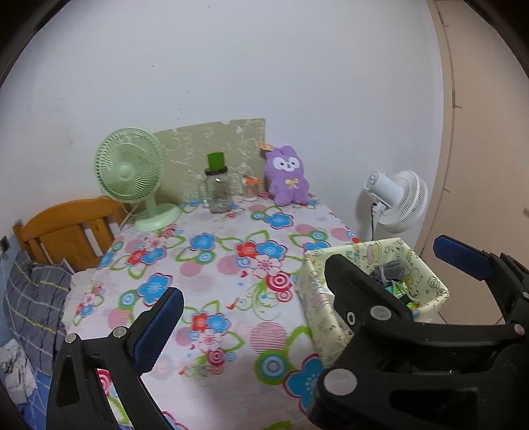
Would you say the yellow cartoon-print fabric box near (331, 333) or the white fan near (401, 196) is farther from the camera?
In this photo, of the yellow cartoon-print fabric box near (331, 333) and the white fan near (401, 196), the more distant one is the white fan.
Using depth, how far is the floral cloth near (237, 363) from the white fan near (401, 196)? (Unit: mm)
Between the floral cloth near (237, 363) and the white fan near (401, 196), the distance is 805 mm.
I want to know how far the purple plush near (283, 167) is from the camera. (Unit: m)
The purple plush near (283, 167) appears at a camera distance of 0.642 m.
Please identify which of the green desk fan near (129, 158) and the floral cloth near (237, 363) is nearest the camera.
Comparing the green desk fan near (129, 158) with the floral cloth near (237, 363), the nearer to the camera is the floral cloth.
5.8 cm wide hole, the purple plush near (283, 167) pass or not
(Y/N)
N
